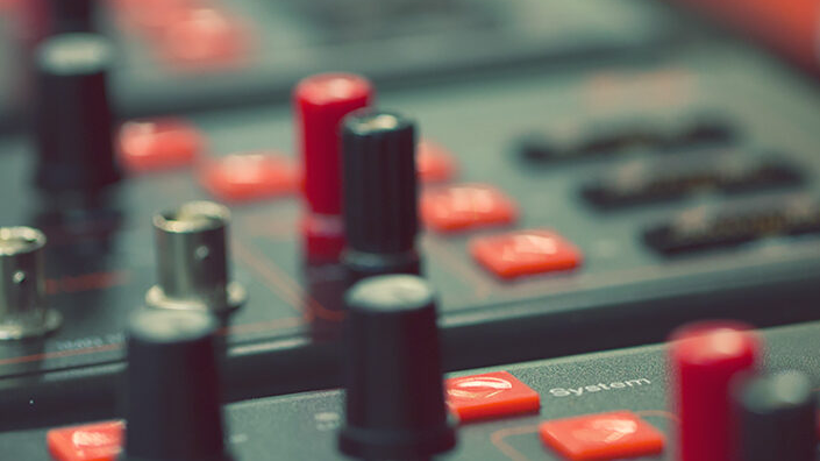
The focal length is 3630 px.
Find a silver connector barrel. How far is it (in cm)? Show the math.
Location: (193, 260)
Endpoints: (189, 200), (199, 309)
Span in the image = √((199 - 189)² + (309 - 200)²) = 109 px
Real span ≈ 1.3 cm
Distance from the camera = focal length · real span / span in the image = 3630 · 1.3 / 109 = 43.3 cm
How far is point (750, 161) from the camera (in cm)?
51.3
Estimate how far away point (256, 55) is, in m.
0.584
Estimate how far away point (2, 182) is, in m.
0.514
